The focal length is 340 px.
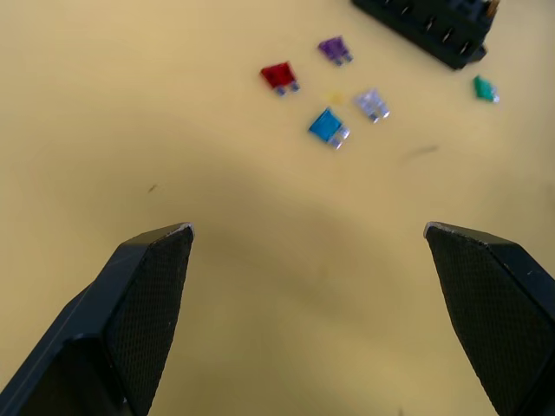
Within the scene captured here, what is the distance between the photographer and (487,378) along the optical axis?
0.243ft

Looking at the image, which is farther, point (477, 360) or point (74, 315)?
point (477, 360)

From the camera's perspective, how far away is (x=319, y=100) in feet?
0.624

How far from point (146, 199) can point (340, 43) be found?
0.160m

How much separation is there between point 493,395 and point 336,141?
0.432ft

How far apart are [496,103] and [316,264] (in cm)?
18.6

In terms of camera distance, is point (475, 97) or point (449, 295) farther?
point (475, 97)

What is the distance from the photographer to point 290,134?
0.572 feet

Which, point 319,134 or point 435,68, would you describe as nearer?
point 319,134

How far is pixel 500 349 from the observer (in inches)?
2.71

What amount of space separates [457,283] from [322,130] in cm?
11.5

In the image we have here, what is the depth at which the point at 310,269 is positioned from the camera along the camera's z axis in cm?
13.5

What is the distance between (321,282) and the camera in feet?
0.432

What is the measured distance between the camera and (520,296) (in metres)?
0.064

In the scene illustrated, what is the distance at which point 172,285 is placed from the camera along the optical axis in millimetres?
86

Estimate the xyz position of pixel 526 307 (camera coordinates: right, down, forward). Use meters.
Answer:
(0.046, 0.019, 0.062)

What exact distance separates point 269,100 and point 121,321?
5.71 inches

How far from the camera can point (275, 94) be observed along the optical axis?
0.184 meters

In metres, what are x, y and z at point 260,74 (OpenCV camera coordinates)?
(-0.010, -0.072, 0.188)

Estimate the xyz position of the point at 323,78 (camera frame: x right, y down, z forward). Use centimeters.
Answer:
(2.7, -7.4, 19.9)

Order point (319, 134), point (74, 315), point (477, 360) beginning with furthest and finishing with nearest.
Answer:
point (319, 134)
point (477, 360)
point (74, 315)

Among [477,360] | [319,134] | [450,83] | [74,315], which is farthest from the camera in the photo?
[450,83]

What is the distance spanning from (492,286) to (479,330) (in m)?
0.012
